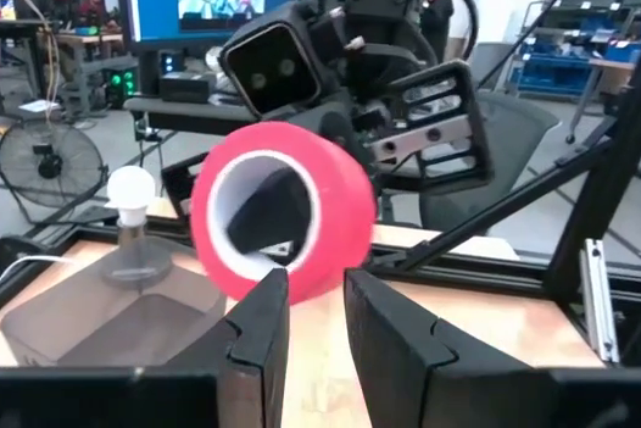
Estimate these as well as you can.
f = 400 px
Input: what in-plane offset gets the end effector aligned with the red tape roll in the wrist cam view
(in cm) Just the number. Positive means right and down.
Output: (-1.3, -3.2)
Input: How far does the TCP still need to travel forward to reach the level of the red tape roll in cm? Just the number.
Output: 2.7
